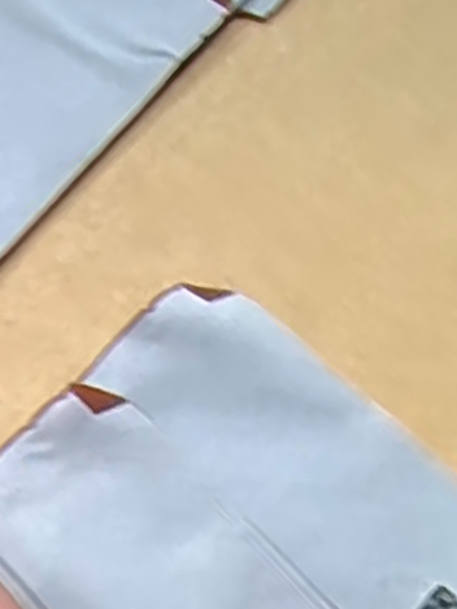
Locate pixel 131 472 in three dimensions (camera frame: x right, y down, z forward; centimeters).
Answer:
(-2.8, 4.8, 25.8)

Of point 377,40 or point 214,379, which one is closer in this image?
point 214,379

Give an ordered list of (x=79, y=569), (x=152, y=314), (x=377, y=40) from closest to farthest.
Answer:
(x=79, y=569) < (x=152, y=314) < (x=377, y=40)

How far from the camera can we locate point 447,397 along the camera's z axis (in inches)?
10.86

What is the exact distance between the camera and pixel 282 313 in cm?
28.5

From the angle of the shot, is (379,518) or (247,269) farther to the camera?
(247,269)

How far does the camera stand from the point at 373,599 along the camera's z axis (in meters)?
0.25

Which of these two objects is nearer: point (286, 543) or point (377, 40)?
point (286, 543)

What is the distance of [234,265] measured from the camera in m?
0.29

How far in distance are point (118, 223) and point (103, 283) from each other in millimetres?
22

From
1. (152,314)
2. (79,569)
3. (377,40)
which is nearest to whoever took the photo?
(79,569)

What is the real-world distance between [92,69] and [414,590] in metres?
0.20

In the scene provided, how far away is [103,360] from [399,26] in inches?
6.70

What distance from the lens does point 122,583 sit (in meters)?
0.25

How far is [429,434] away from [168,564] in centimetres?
8.4

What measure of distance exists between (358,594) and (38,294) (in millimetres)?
128

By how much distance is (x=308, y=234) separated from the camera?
11.65 inches

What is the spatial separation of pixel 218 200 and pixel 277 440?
82 millimetres

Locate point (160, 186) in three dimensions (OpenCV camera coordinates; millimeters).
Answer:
(-23, -39, 300)

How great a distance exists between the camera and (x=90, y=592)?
0.25 meters

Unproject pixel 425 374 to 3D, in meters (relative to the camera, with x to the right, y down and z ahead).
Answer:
(0.058, 0.021, 0.279)

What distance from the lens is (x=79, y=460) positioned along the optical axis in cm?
25.8

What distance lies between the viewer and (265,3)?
1.100 feet
